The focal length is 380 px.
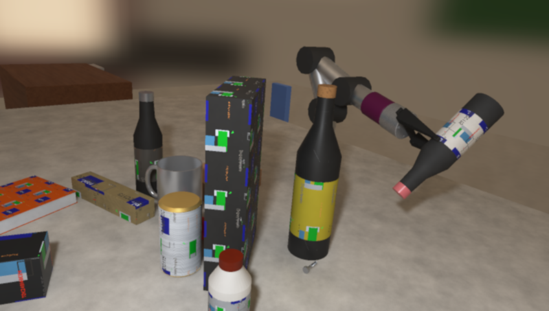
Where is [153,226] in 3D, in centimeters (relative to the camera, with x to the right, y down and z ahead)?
(-23.5, 13.7, 73.9)

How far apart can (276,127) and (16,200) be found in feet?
3.00

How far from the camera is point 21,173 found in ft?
3.00

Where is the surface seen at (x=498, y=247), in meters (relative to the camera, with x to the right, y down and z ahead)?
(0.446, 0.183, 0.759)

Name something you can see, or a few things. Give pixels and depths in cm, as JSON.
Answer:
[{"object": "can", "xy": [180, 233], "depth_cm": 57.2}, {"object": "box", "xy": [114, 197], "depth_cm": 75.4}, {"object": "bottle", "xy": [452, 141], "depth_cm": 67.3}]

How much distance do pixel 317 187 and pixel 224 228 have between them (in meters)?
0.17

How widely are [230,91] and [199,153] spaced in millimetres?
652

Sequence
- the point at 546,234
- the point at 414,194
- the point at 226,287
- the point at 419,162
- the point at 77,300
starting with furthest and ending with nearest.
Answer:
1. the point at 414,194
2. the point at 546,234
3. the point at 419,162
4. the point at 77,300
5. the point at 226,287

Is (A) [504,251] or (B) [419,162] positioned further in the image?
(A) [504,251]

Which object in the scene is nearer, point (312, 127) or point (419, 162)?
point (312, 127)

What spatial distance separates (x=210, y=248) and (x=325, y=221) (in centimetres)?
20.7

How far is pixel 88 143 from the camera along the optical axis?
114.9cm

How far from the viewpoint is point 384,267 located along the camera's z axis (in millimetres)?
669

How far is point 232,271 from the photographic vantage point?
463 mm

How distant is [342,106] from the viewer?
0.93 metres

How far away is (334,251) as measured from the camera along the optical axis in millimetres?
705

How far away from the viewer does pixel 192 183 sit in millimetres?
740

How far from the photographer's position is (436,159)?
677 millimetres
